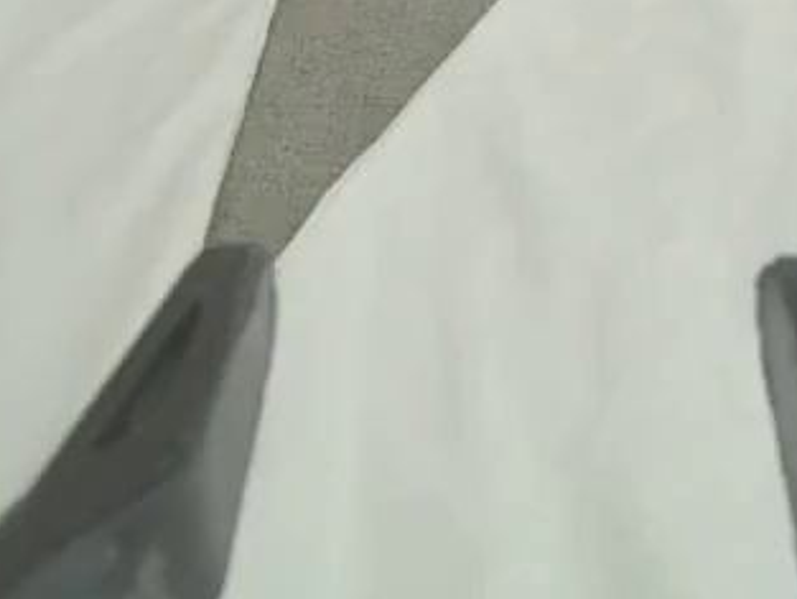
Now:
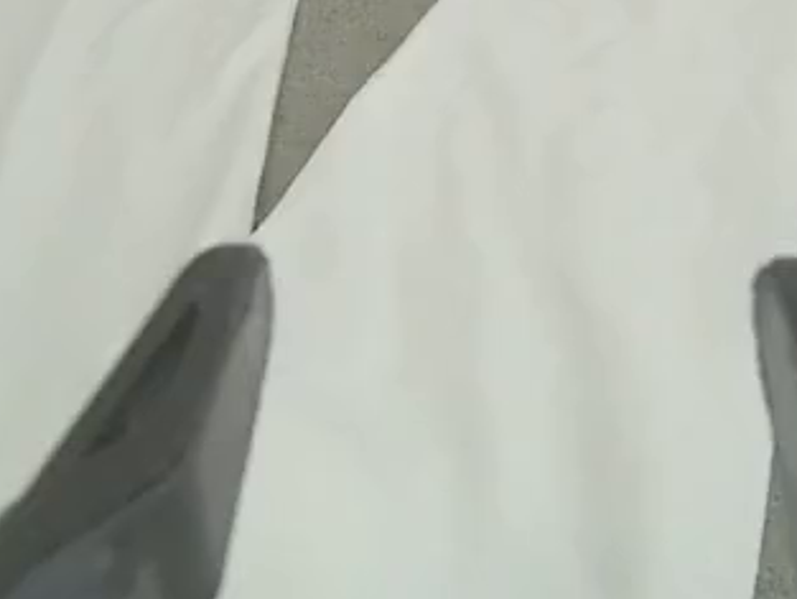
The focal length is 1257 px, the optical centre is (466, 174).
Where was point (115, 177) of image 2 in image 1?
out of view
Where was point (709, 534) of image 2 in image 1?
out of view
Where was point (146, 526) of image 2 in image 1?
on the gripper
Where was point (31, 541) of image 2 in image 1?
on the gripper
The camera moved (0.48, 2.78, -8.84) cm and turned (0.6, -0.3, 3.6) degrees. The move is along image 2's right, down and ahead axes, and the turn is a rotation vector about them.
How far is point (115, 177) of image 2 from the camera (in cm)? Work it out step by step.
Match in image 1: out of view, so can't triangulate
Depth ≈ 31.2 cm
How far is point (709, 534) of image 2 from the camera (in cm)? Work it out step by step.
Match in image 1: out of view, so can't triangulate
Depth ≈ 22.0 cm
